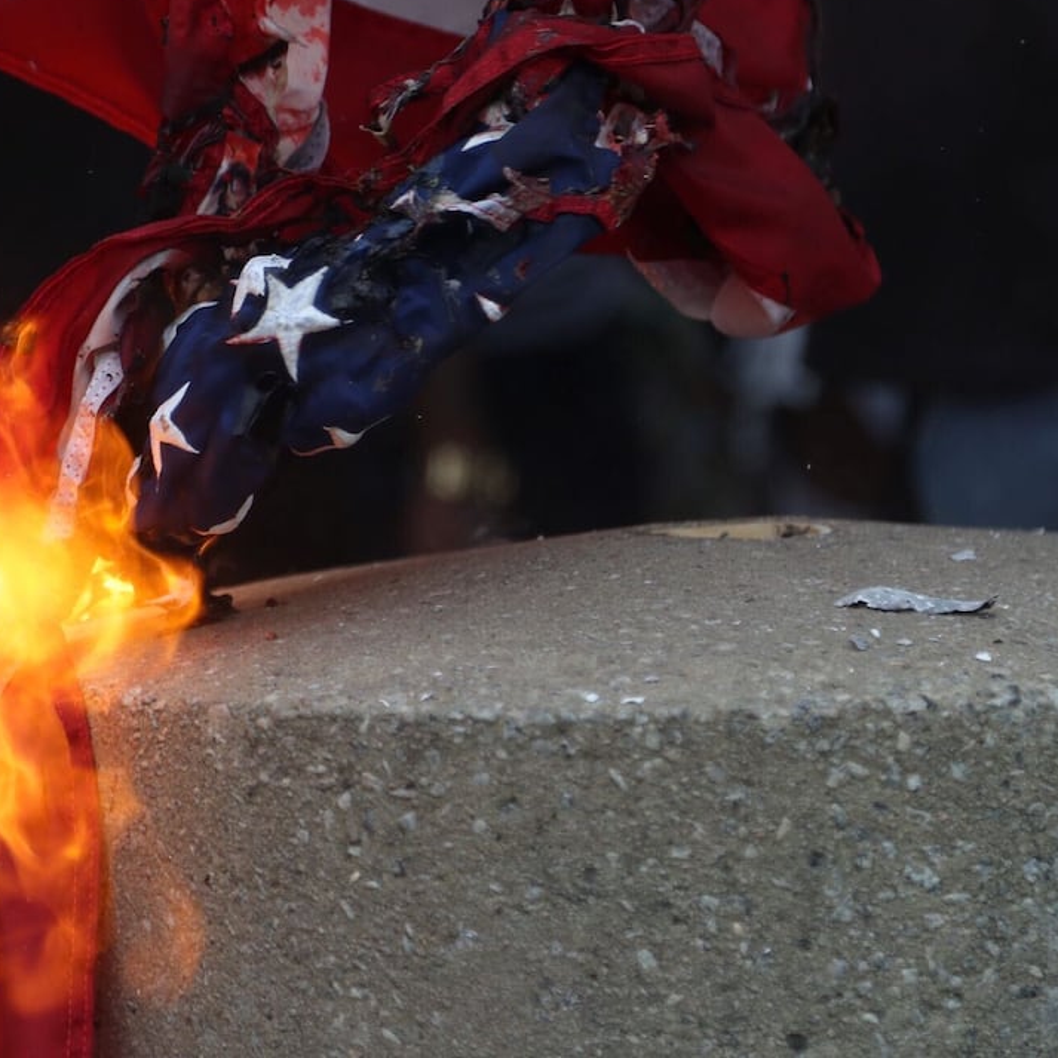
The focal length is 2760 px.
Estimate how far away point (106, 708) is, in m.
0.84
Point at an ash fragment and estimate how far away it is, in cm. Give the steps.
Position in the image: (913, 603)
Opposite edges: (842, 600), (990, 607)
Apparent size = √((990 - 842)² + (607 - 600)²) = 148 px
Real size ≈ 4.5 cm
Distance from the camera = focal length × real size / apparent size = 2760 × 4.5 / 148 = 83.9 cm
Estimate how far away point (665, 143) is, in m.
0.86
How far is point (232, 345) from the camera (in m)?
0.82
